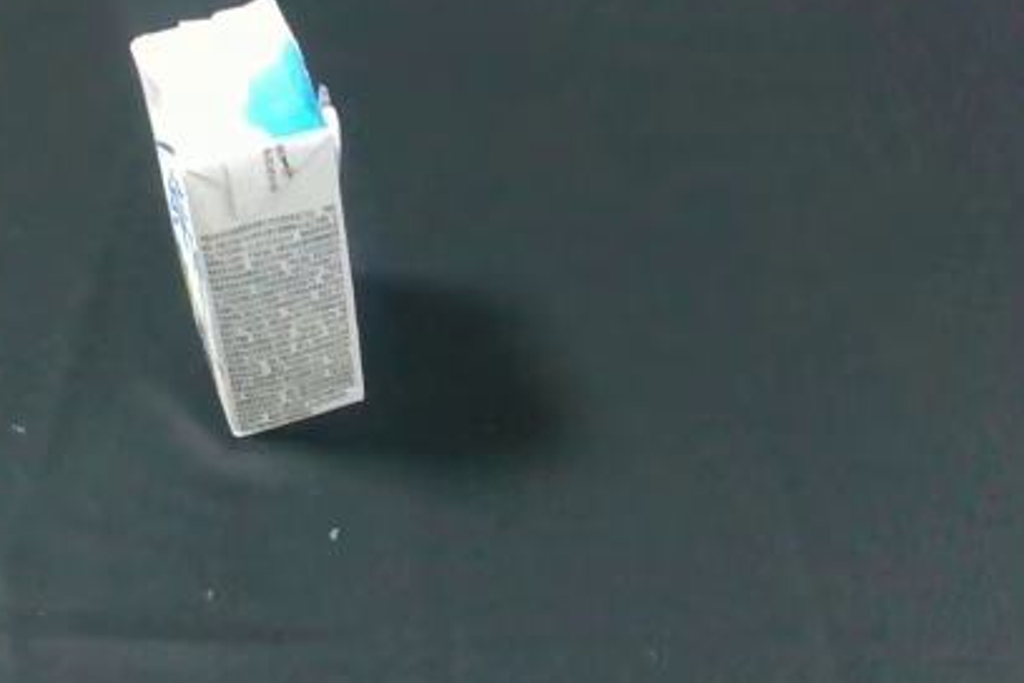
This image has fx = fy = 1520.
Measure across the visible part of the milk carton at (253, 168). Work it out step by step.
Physical size ≈ 12.5 cm
Edge pixels: (218, 11), (311, 418)
Size in the image = √((311 − 218)² + (418 − 11)²) = 417 px
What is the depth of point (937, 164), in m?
0.538
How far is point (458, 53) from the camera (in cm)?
59.4
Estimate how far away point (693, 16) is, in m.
0.599
